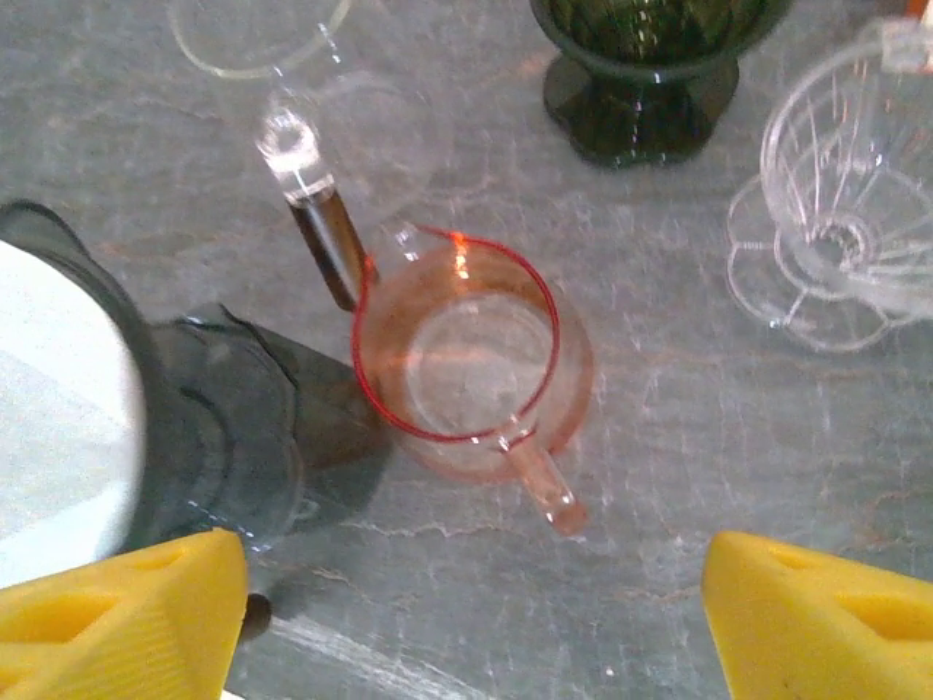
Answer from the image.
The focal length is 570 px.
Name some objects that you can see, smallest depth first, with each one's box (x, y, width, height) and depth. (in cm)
white paper filter: [0, 242, 144, 346], 11.2 cm
dark green glass cup: [531, 0, 262, 168], 22.4 cm
clear glass pitcher: [169, 0, 283, 228], 33.8 cm

